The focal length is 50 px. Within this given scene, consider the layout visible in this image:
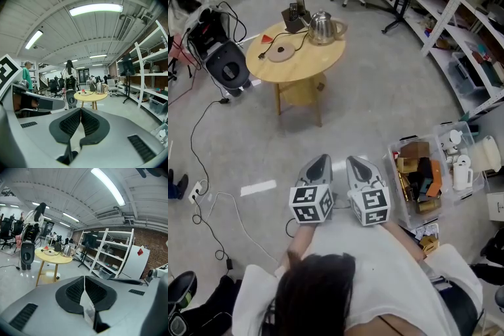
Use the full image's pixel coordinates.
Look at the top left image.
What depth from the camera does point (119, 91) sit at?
289.5 centimetres

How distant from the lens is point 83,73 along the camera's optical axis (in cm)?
563.8

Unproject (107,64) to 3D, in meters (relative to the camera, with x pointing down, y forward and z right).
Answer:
(-2.204, 5.157, 2.648)

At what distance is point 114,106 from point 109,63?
16.973ft

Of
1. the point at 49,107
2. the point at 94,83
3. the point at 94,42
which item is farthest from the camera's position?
the point at 94,42

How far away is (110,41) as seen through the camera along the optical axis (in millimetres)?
1844

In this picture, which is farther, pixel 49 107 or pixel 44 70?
pixel 44 70

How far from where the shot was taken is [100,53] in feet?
11.815

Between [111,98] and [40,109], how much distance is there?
2.488 metres

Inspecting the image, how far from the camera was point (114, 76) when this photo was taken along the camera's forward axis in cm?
469.8

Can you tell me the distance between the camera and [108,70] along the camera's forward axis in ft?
17.069

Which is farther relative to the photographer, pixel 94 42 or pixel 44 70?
pixel 44 70

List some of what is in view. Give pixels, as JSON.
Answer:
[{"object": "shelving", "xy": [156, 74]}]

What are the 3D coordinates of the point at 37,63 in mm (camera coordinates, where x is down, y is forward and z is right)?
(-1446, 2537, -3333)

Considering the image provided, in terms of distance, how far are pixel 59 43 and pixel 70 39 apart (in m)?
0.613

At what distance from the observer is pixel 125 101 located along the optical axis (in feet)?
5.153

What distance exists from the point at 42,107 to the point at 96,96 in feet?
2.320

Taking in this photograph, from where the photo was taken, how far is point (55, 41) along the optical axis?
1.652m
